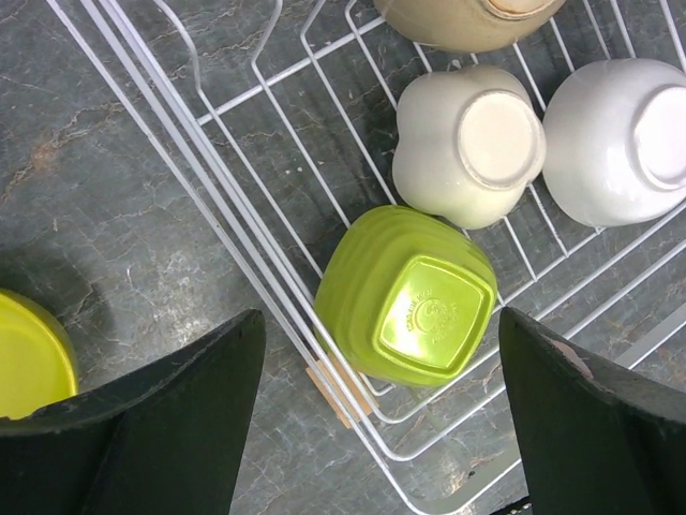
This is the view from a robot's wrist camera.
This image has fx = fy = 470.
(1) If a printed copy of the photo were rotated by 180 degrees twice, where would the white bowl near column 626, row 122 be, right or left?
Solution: right
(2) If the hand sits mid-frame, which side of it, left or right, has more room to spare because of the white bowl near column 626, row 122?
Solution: left
